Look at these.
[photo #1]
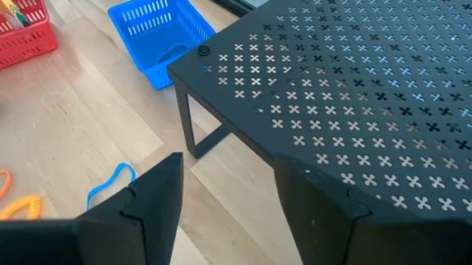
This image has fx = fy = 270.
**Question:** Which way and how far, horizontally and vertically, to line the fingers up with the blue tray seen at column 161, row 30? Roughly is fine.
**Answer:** Left: 9 cm; up: 4 cm

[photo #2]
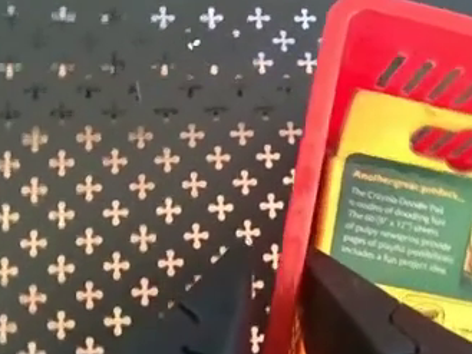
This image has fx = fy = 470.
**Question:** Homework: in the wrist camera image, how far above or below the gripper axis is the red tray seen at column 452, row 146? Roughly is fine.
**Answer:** Up: 2 cm

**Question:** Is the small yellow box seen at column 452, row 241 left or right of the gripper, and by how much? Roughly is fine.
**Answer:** Right: 5 cm

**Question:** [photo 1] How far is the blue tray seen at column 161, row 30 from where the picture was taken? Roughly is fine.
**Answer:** 45 cm

